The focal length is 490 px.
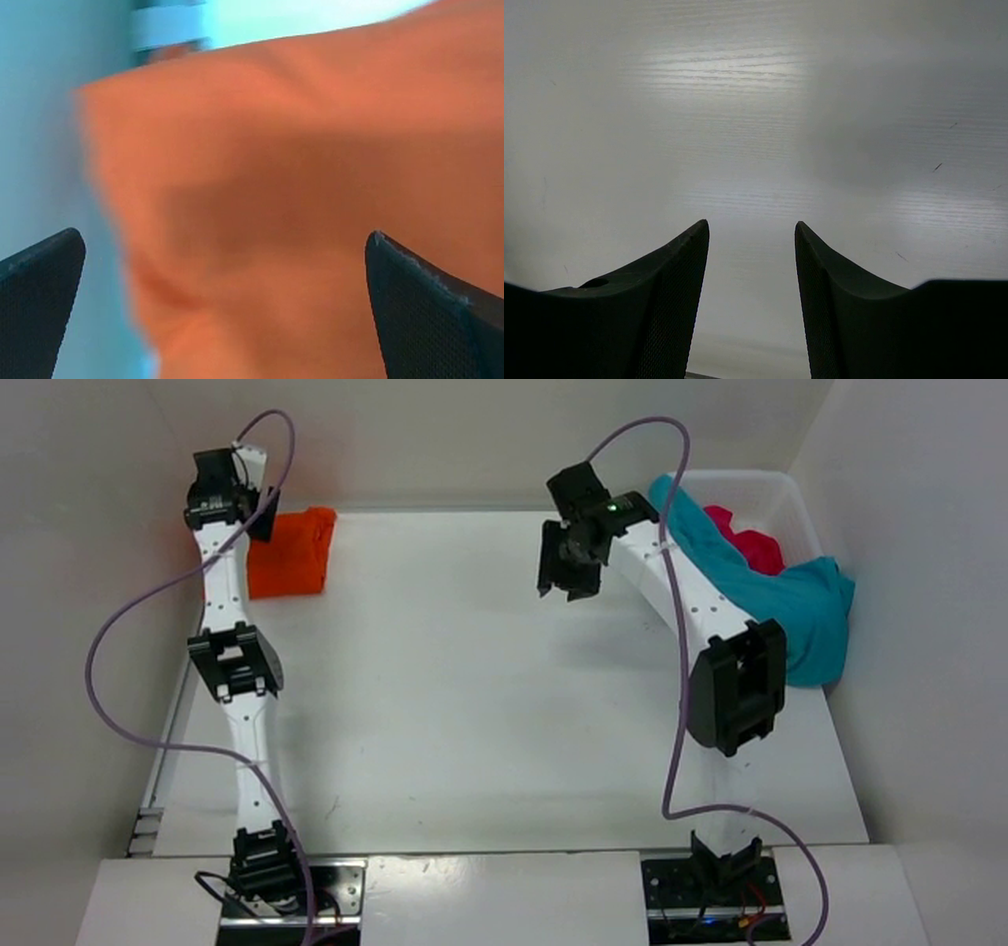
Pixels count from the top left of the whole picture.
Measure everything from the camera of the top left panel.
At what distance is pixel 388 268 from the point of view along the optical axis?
125 mm

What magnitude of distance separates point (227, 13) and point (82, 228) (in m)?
0.122

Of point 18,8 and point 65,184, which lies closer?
point 18,8

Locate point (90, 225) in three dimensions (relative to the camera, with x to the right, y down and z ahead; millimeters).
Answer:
(-80, 18, 241)

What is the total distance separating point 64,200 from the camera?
8.86 inches

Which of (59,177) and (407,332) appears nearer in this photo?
(407,332)

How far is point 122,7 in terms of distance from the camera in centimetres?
24.6

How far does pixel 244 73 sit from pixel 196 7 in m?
0.067

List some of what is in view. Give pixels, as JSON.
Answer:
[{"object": "orange cloth", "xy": [366, 191]}]

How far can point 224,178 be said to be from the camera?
0.188 metres

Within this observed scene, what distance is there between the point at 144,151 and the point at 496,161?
0.426 feet

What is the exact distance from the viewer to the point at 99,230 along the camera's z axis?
0.812 ft

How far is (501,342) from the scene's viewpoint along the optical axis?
0.234 ft

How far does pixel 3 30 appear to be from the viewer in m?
0.189

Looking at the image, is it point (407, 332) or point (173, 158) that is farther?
point (173, 158)

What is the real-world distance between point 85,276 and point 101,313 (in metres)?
0.023

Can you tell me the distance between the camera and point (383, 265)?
129mm

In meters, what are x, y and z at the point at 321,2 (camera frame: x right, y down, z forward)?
(0.029, -0.079, 0.205)
